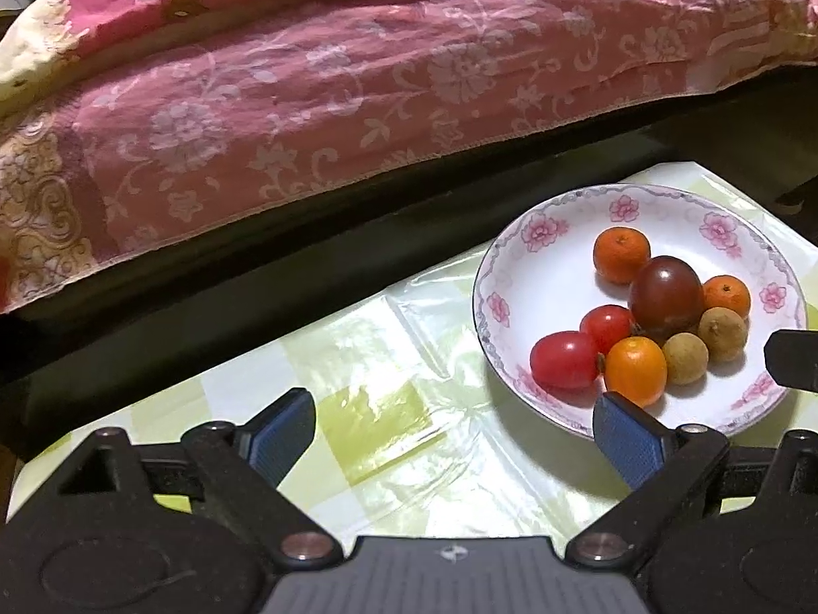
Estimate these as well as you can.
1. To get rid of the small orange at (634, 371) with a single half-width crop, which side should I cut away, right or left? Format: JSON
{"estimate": "right"}
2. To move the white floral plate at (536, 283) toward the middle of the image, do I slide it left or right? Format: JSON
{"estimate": "left"}
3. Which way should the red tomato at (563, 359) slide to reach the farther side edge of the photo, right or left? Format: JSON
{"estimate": "left"}
